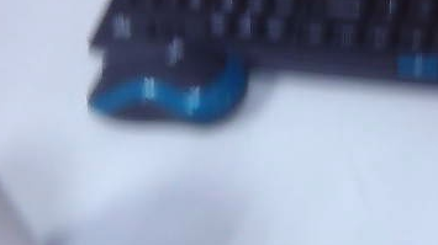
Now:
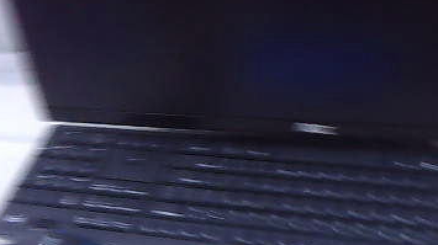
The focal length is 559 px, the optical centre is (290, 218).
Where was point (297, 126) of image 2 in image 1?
out of view
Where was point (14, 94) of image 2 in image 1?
out of view
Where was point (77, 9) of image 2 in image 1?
out of view
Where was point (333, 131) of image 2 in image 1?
out of view
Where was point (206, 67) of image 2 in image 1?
out of view
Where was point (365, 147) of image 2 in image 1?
out of view
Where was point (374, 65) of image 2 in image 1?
out of view
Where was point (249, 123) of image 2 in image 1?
out of view
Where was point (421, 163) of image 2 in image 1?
out of view
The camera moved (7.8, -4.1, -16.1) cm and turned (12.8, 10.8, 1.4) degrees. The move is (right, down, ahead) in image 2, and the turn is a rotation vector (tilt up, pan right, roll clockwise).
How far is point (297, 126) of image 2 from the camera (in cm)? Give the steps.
In image 1: out of view, so can't triangulate
Depth by eye: about 49.8 cm
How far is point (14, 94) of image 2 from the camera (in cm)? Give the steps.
In image 1: out of view, so can't triangulate
Depth by eye: about 63.6 cm
